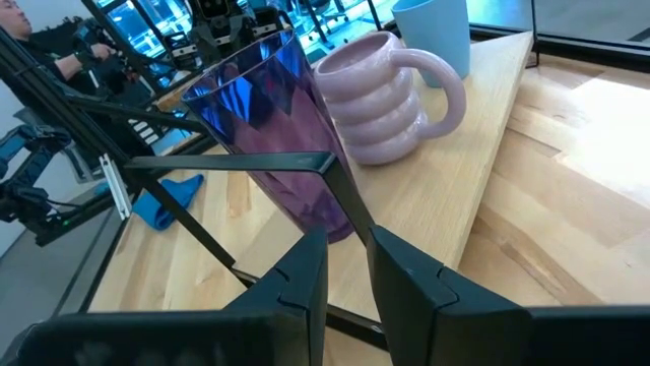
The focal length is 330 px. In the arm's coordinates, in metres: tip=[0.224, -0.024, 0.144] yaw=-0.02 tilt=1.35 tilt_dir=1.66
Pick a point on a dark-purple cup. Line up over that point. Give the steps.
Dark-purple cup: pixel (256, 98)
Where the gripper would land: below the image
Offset right in the image ≈ -0.042 m
Offset up in the image ≈ 0.106 m
Image right, in the arm's axes = (cos(yaw), sin(yaw)) = (cos(-0.02), sin(-0.02)) = (1.000, -0.020)
Image up, in the arm's axes = (-sin(yaw), cos(yaw)) = (0.020, 1.000)
Move = offset right × image right + offset up × image up = -0.042 × (1.000, -0.020) + 0.106 × (0.020, 1.000) = (-0.040, 0.107) m
Target = tip + move = (0.224, -0.024) + (-0.040, 0.107) = (0.184, 0.083) m
Length of the move = √((-0.040)² + 0.107²) = 0.114 m
Lined up to begin with (within 0.02 m)? 0.114 ≥ 0.02, so no
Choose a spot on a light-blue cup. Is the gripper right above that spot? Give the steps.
Light-blue cup: pixel (432, 20)
Where the gripper would land: below the image
Offset right in the image ≈ 0.099 m
Offset up in the image ≈ 0.295 m
Image right, in the arm's axes = (cos(yaw), sin(yaw)) = (cos(-0.02), sin(-0.02)) = (1.000, -0.020)
Image up, in the arm's axes = (-sin(yaw), cos(yaw)) = (0.020, 1.000)
Move = offset right × image right + offset up × image up = 0.099 × (1.000, -0.020) + 0.295 × (0.020, 1.000) = (0.105, 0.293) m
Target = tip + move = (0.224, -0.024) + (0.105, 0.293) = (0.329, 0.269) m
Length of the move = √(0.105² + 0.293²) = 0.311 m
Lined up (within 0.02 m)? 0.311 ≥ 0.02, so no
